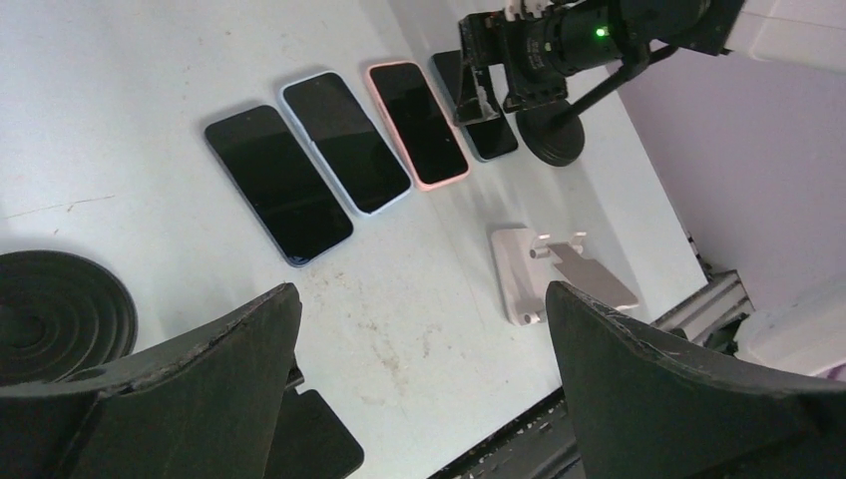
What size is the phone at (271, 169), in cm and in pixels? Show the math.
Physical size ~ 14.4 cm
Endpoints: (235, 115), (326, 250)
Apparent size = sqrt((326 - 235)**2 + (250 - 115)**2) = 163 px
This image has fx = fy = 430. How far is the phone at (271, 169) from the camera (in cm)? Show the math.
Distance = focal length * physical size / apparent size = 430 * 14.4 / 163 = 38.0 cm
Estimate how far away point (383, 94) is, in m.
0.463
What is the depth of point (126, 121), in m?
0.345
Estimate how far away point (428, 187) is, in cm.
45.7
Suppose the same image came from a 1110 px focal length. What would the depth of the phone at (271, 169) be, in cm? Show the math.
Distance = focal length * physical size / apparent size = 1110 * 14.4 / 163 = 98.1 cm
